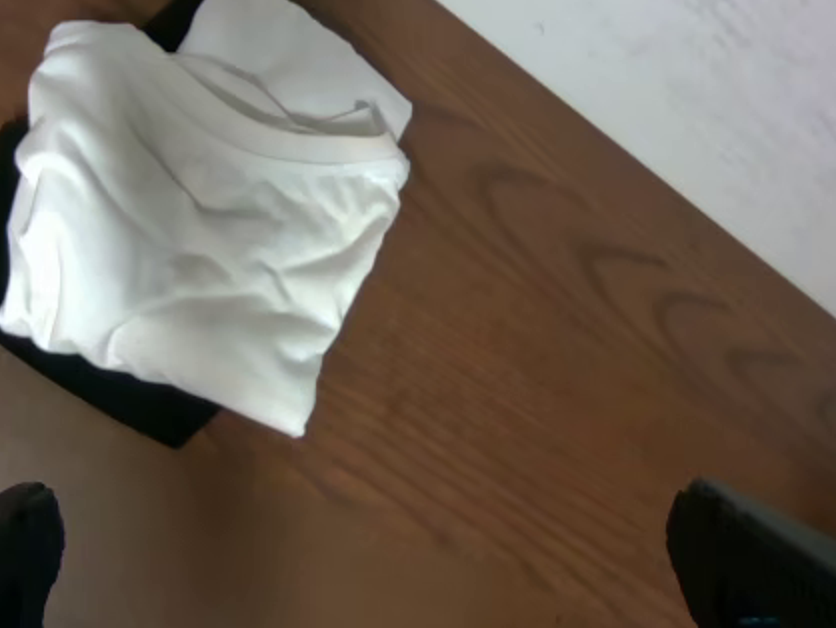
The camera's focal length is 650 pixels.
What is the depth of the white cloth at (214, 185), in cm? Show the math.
Real size ~ 18.1 cm
Edges: (31, 122), (381, 243)
Apparent size = sqrt((381 - 31)**2 + (243 - 122)**2) = 370 px
Distance from the camera = focal length * real size / apparent size = 650 * 18.1 / 370 = 31.8 cm
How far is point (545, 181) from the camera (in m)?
0.513
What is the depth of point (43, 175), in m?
0.283
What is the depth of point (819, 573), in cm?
6.8
